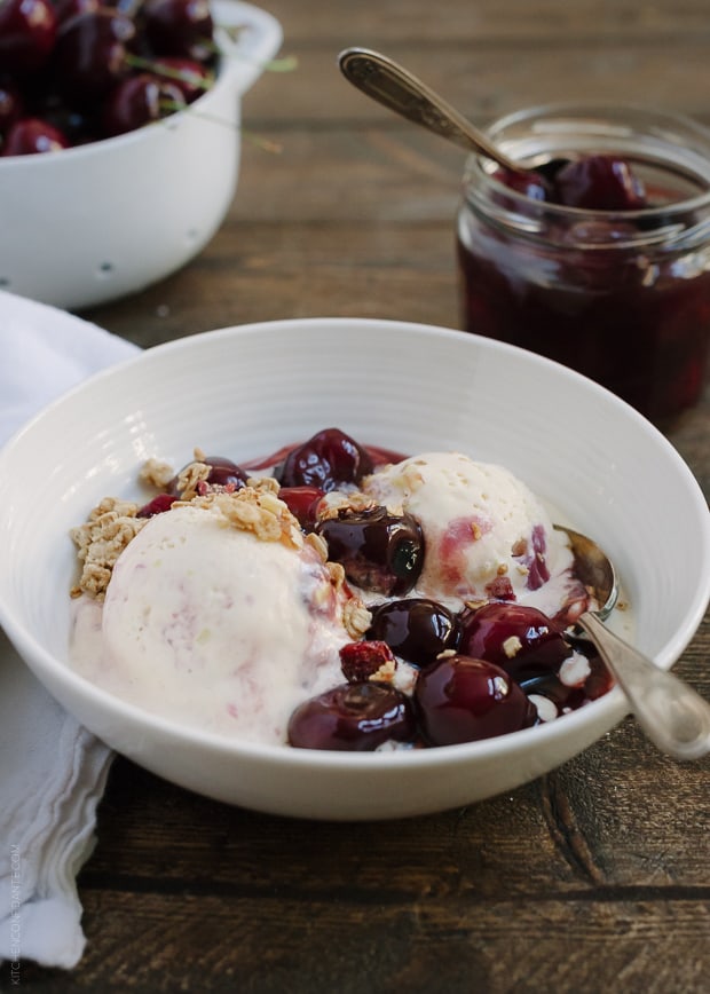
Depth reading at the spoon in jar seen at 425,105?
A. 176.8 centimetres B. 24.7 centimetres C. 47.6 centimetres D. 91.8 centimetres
C
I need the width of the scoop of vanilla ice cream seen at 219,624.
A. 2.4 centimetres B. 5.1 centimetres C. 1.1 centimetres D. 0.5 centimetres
B
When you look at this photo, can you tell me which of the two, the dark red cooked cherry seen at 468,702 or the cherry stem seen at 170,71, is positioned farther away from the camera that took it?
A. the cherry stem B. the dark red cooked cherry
A
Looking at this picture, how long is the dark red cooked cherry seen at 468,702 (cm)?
2.5 centimetres
